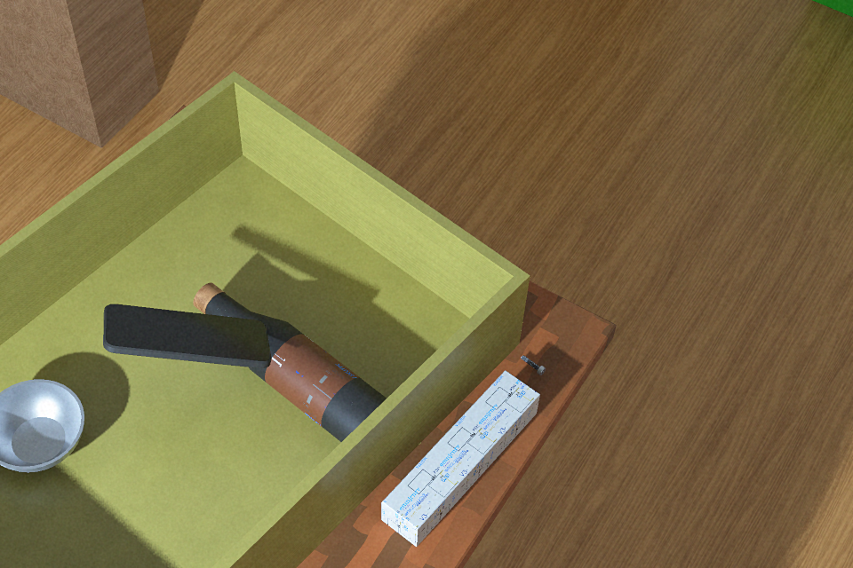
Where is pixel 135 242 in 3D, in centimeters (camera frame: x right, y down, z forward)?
(-31.1, -4.4, 147.2)

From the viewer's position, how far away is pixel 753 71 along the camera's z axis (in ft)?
9.33

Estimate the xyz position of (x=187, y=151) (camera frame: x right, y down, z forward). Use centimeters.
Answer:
(-25.3, -14.0, 145.7)

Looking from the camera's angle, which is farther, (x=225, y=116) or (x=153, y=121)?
(x=153, y=121)

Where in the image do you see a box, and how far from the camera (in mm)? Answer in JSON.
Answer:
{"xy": [459, 458], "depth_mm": 1293}

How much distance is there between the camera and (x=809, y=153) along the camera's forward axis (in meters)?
2.72

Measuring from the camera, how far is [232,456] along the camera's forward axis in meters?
1.33

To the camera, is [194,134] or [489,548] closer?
[194,134]

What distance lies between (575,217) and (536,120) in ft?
0.83

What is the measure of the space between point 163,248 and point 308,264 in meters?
0.16

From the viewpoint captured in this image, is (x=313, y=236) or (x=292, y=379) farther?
(x=313, y=236)

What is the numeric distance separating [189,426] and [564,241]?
133.8 cm

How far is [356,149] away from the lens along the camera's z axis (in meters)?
2.69

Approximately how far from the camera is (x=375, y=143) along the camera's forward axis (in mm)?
2698

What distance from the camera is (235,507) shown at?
51.02 inches

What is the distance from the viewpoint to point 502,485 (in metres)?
1.32

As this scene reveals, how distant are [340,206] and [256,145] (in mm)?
126

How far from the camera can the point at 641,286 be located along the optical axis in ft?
8.26

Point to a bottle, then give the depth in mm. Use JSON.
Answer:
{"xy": [302, 369], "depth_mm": 1318}
